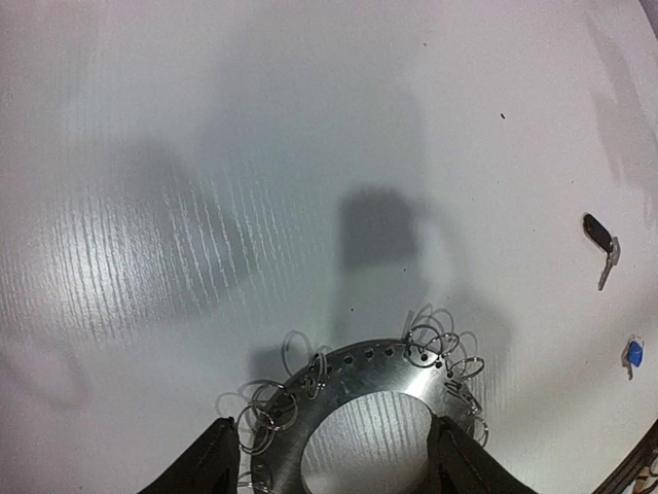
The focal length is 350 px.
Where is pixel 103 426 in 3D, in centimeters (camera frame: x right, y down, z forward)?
(-10.7, 8.7, 13.5)

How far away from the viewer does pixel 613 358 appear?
0.248m

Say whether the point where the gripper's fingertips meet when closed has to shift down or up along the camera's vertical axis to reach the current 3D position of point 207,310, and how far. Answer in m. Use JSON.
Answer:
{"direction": "up", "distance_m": 0.026}

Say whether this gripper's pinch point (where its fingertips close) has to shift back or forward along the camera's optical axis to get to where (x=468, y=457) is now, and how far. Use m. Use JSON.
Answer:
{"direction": "back", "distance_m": 0.026}

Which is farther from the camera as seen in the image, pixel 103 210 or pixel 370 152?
pixel 370 152

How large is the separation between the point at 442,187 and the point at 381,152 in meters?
0.041

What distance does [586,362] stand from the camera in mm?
232

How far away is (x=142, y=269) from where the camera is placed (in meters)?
0.144

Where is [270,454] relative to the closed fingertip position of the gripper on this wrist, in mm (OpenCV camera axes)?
(-28, 50, 65)

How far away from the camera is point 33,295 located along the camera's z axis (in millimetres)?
127

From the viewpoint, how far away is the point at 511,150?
0.671 ft

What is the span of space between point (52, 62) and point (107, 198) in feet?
0.281

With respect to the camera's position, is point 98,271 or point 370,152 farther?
point 370,152

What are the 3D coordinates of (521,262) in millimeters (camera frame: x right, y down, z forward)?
(130, 9, 205)

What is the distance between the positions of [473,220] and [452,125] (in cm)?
5.8

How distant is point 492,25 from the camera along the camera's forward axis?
0.207 metres

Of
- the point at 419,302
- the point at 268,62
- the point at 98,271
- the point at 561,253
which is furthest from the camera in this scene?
the point at 561,253

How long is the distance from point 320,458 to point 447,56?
0.249 meters

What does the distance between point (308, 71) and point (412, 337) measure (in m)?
0.150

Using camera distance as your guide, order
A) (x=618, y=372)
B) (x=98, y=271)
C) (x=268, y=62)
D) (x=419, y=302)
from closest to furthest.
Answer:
(x=98, y=271), (x=268, y=62), (x=419, y=302), (x=618, y=372)

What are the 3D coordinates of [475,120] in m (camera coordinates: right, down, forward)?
(0.096, -0.079, 0.196)

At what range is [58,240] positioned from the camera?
0.432 feet

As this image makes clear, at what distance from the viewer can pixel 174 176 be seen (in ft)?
0.486

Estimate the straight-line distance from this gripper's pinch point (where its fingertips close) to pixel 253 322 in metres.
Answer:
0.076

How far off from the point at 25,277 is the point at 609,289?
41.4cm

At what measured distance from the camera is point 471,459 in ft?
0.215

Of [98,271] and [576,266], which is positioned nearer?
[98,271]
